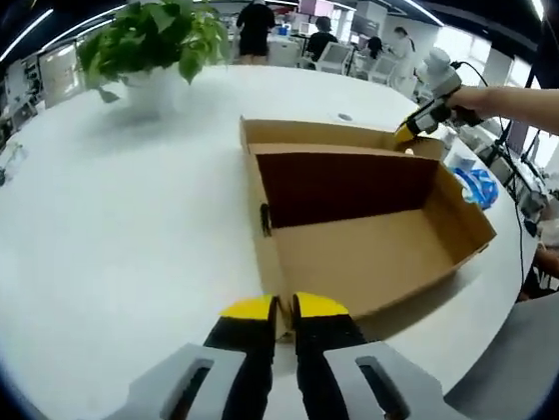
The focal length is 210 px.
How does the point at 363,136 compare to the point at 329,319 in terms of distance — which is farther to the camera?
the point at 363,136

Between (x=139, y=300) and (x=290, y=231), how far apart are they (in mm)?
183

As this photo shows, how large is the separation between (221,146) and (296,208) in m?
0.20

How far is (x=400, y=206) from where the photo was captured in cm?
27.3

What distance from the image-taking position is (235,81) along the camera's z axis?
1.992ft

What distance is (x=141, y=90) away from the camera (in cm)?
32.9

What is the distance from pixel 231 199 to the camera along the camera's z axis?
0.27 metres

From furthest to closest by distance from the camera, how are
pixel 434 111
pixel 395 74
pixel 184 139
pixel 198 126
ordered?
pixel 395 74, pixel 198 126, pixel 184 139, pixel 434 111

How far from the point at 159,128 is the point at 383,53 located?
3.37 m

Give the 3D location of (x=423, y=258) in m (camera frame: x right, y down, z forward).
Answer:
(0.187, 0.065, 0.223)

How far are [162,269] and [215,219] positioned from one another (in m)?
0.09

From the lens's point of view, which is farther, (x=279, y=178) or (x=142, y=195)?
(x=142, y=195)

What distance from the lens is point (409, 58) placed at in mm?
2437

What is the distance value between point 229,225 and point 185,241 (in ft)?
0.18

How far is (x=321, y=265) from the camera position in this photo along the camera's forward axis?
0.21m

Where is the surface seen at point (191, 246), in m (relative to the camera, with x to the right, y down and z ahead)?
(-0.098, 0.041, 0.217)

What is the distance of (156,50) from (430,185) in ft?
1.73

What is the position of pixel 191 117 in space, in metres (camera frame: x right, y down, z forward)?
(-0.198, -0.203, 0.408)

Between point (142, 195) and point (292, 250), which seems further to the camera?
point (142, 195)

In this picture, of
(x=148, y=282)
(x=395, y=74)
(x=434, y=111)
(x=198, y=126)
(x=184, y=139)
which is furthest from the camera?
(x=395, y=74)

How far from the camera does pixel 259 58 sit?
7.032 feet

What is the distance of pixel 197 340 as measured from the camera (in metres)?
0.15

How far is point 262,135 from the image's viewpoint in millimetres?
327
